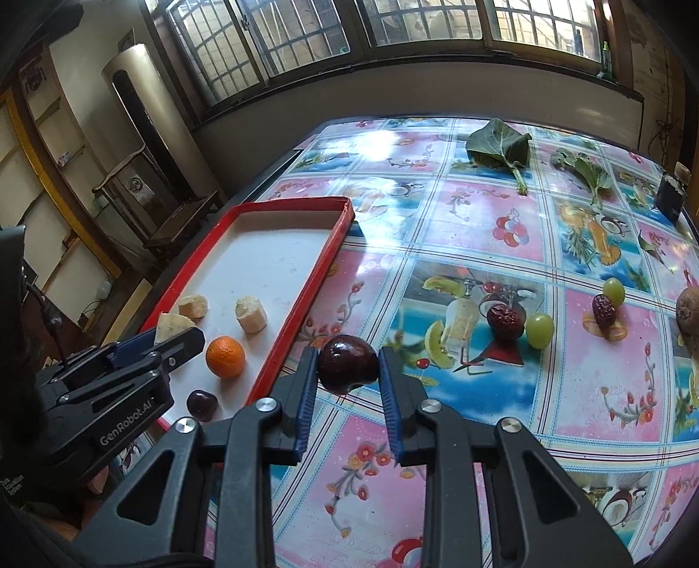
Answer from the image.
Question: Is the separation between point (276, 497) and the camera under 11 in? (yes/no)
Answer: Yes

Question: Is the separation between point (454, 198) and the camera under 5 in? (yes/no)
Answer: No

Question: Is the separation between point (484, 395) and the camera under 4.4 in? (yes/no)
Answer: No

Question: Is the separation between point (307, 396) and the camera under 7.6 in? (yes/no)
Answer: Yes

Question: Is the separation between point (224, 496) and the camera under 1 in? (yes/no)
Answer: No

